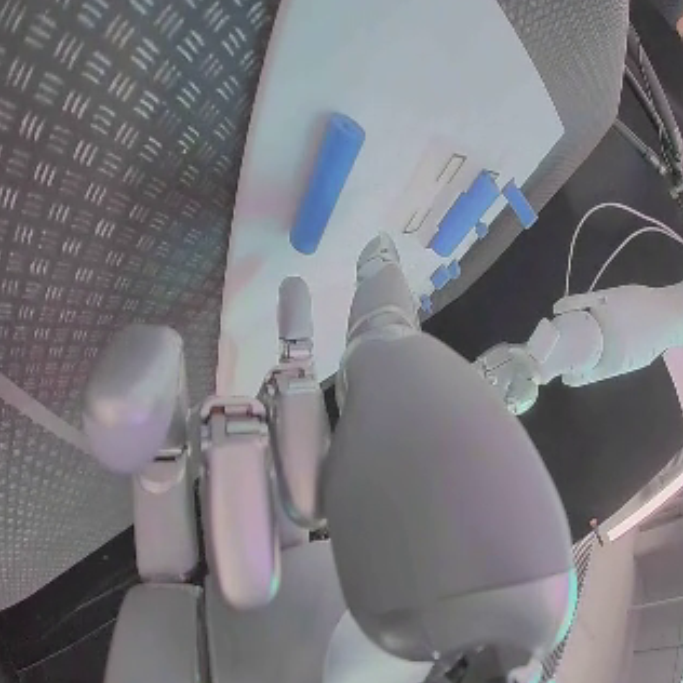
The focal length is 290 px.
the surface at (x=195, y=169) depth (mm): 90
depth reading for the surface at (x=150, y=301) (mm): 119
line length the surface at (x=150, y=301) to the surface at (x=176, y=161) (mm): 59
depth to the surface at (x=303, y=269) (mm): 171
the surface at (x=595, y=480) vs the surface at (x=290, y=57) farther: surface at (x=595, y=480)
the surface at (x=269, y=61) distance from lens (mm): 73
